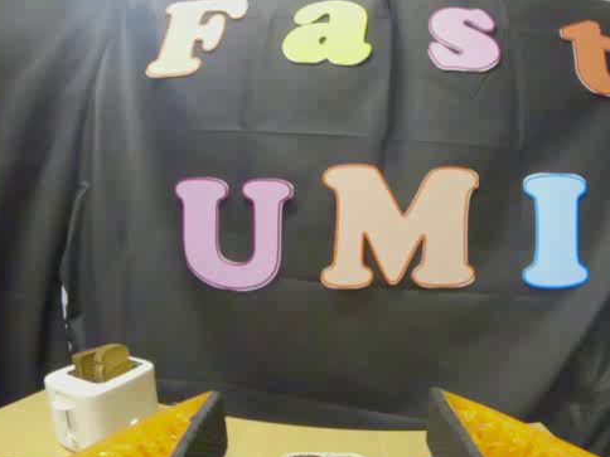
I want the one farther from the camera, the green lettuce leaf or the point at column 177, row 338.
Not in this picture.
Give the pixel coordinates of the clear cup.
Not in this picture.
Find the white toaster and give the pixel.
column 98, row 400
